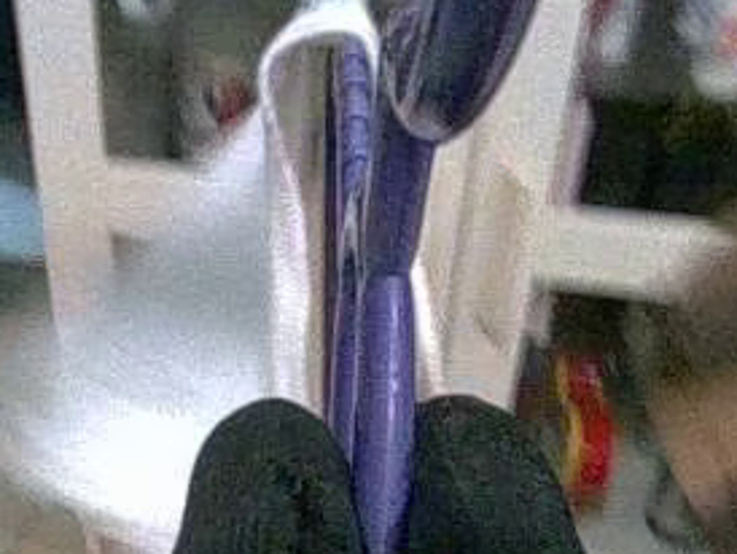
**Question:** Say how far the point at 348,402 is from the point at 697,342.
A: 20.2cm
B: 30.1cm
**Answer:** B

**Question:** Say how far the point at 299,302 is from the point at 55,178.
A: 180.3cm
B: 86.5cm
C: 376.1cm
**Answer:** B

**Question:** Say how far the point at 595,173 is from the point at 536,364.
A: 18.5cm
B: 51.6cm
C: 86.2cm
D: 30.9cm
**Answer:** A

